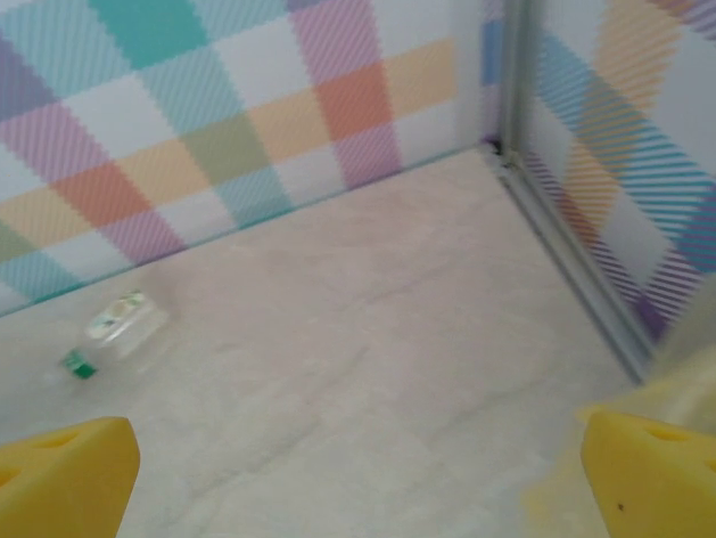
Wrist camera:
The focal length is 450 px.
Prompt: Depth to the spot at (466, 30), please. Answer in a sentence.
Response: As far as I can tell, the spot at (466, 30) is 53.4 cm from the camera.

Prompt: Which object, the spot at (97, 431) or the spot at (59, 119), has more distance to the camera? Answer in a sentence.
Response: Seen from the camera, of the spot at (97, 431) and the spot at (59, 119) the further one is the spot at (59, 119).

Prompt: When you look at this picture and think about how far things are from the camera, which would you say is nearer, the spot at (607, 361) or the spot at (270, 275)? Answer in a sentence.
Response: Of the spot at (607, 361) and the spot at (270, 275), the shallower in depth is the spot at (607, 361).

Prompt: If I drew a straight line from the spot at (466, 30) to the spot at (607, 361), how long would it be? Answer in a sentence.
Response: As the crow flies, the spot at (466, 30) to the spot at (607, 361) is 40.7 cm.

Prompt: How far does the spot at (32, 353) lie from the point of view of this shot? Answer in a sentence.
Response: From where the picture was taken, the spot at (32, 353) is about 61.5 cm away.

